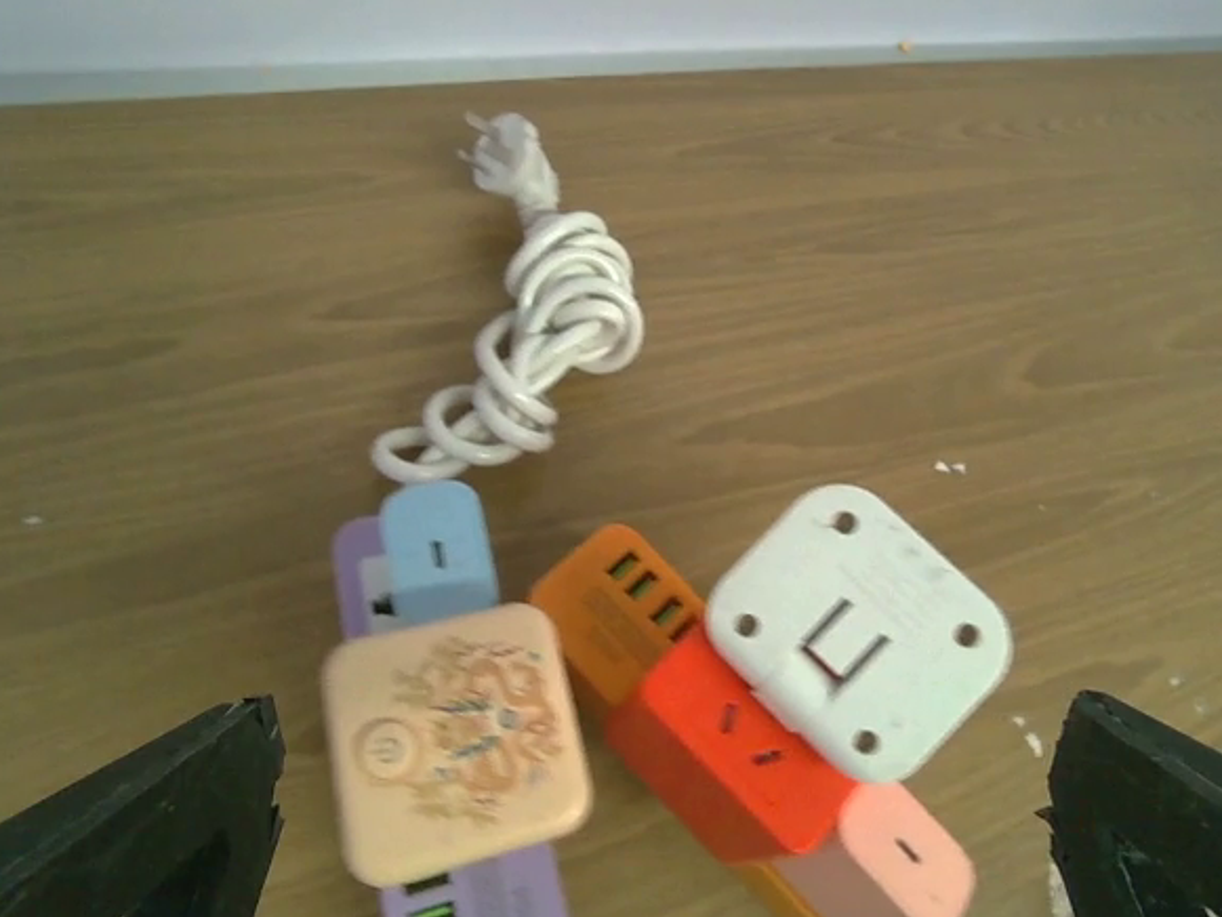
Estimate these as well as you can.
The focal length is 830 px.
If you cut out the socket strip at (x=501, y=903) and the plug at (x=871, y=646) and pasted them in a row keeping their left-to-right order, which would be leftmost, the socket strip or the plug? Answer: the socket strip
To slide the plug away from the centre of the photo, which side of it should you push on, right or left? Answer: left
